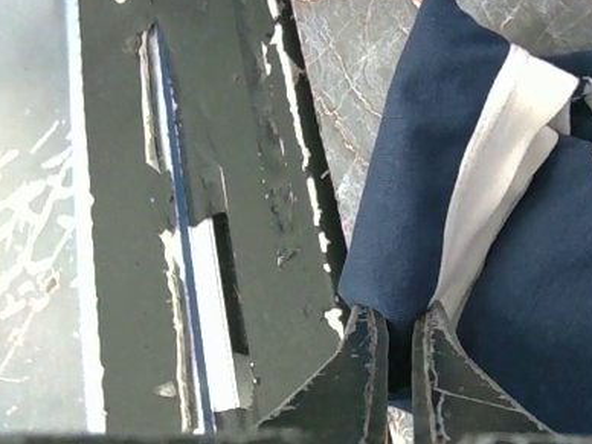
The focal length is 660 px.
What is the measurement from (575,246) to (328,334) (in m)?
0.085

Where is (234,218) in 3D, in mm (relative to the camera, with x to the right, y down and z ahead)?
(-21, -1, 240)

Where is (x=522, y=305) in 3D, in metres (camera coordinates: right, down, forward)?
(0.051, 0.019, 0.142)

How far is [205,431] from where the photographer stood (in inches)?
8.61

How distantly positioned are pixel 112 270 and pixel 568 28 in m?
0.194

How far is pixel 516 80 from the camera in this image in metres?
0.135

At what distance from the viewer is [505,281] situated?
0.146 m

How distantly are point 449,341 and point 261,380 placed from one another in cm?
11.2

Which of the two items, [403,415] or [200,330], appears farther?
[200,330]

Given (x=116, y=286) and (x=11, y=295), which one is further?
(x=11, y=295)

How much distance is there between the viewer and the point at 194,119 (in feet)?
0.884

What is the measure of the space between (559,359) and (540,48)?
3.35 inches

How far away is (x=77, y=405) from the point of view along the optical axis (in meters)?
0.273

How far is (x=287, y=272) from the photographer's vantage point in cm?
21.6

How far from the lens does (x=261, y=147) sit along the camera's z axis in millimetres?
240

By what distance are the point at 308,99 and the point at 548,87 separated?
10.8 centimetres

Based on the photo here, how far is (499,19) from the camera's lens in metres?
0.182

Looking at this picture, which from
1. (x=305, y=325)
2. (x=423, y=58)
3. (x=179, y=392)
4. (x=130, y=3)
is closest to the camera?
(x=423, y=58)

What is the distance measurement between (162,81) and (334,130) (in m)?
0.100

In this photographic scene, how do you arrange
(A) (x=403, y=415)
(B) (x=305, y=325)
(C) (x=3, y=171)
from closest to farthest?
1. (A) (x=403, y=415)
2. (B) (x=305, y=325)
3. (C) (x=3, y=171)

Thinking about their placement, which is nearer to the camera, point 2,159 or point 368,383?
point 368,383

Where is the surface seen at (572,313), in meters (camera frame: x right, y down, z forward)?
(0.060, 0.020, 0.135)

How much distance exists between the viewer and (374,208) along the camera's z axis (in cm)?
14.0
